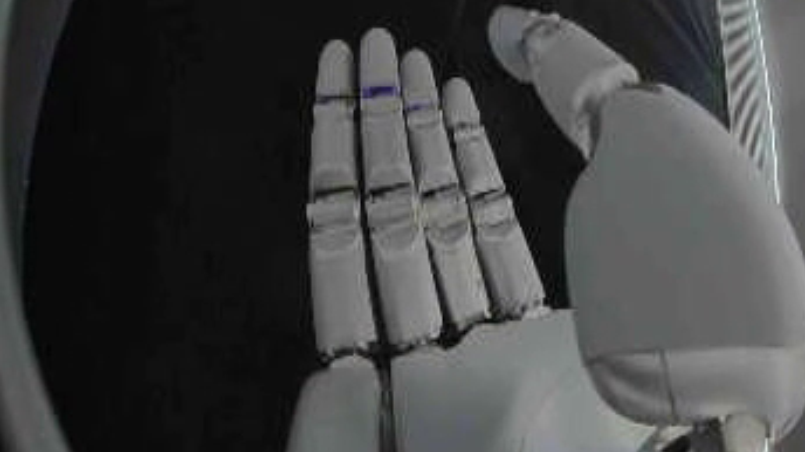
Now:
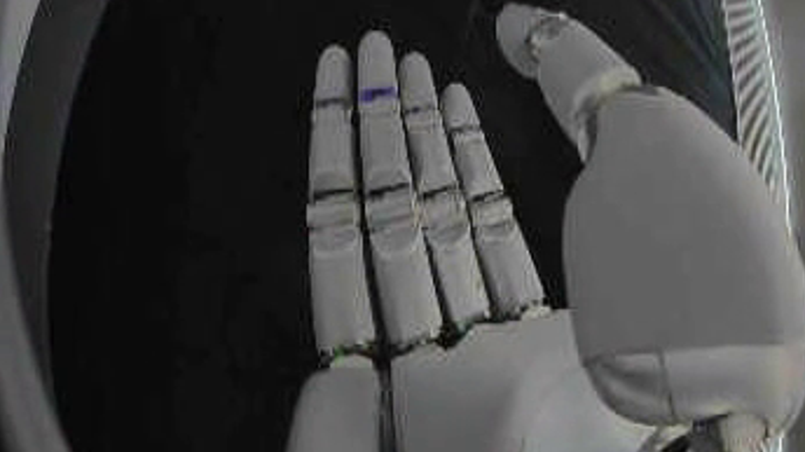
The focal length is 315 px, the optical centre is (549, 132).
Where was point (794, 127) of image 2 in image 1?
[787, 129]
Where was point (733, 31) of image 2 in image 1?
[727, 30]
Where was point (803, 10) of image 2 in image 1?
[799, 12]
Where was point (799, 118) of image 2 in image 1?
[792, 119]
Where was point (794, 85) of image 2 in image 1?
[788, 86]
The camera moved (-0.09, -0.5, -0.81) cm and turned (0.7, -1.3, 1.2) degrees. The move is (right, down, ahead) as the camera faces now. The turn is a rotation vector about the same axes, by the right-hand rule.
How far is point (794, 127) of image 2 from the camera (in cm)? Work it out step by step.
In image 1: (787, 129)
Lens distortion: too large to triangulate
Depth ≈ 127.3 cm
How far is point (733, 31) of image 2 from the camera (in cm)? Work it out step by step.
In image 1: (727, 30)
Lens distortion: too large to triangulate
Depth ≈ 163.0 cm
